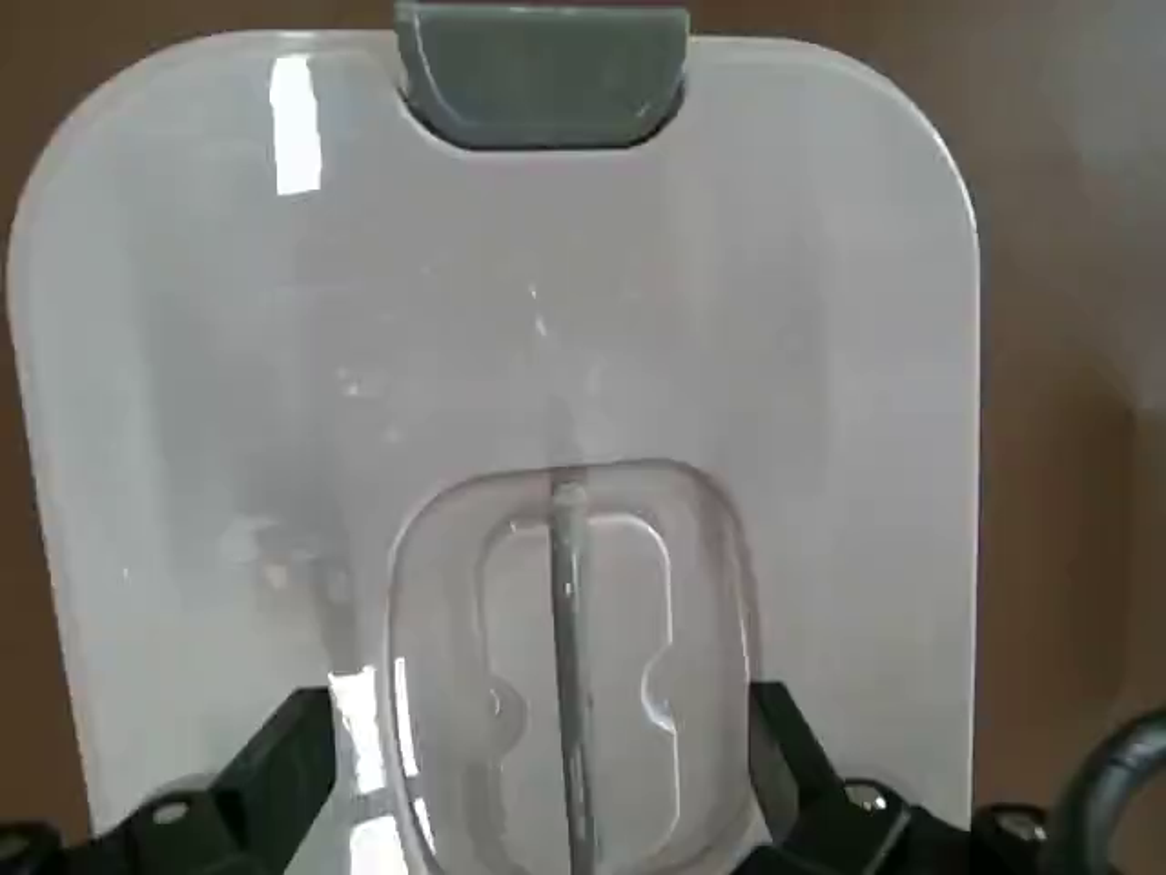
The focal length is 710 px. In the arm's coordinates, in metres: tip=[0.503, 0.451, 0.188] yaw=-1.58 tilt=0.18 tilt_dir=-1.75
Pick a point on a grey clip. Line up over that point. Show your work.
Grey clip: at (503, 77)
Where the gripper would land: (536, 648)
Error right in the picture ≈ -0.005 m
Error up in the picture ≈ 0.133 m
Picture right, in the arm's axes = (cos(yaw), sin(yaw)) = (cos(-1.58), sin(-1.58)) = (-0.009, -1.000)
Picture up, in the arm's axes = (-sin(yaw), cos(yaw)) = (1.000, -0.009)
Move = error right · picture right + error up · picture up = -0.005 · (-0.009, -1.000) + 0.133 · (1.000, -0.009) = (0.133, 0.004) m
New position = tip + move = (0.503, 0.451) + (0.133, 0.004) = (0.636, 0.455) m
Distance to move = √(0.133² + 0.004²) = 0.133 m
Already lined up (within 0.02 m)? 0.133 ≥ 0.02, so no
